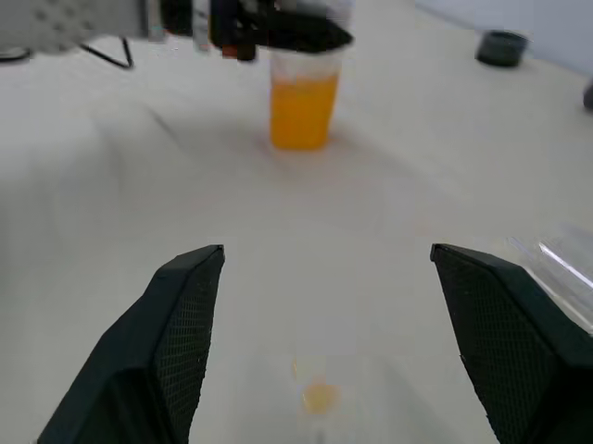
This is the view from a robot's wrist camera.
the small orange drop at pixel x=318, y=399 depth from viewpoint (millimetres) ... 183
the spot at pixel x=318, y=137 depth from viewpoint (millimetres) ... 342
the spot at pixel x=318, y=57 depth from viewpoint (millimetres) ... 283
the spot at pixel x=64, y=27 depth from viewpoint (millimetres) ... 243
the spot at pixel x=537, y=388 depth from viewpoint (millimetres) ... 60
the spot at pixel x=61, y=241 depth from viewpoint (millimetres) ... 252
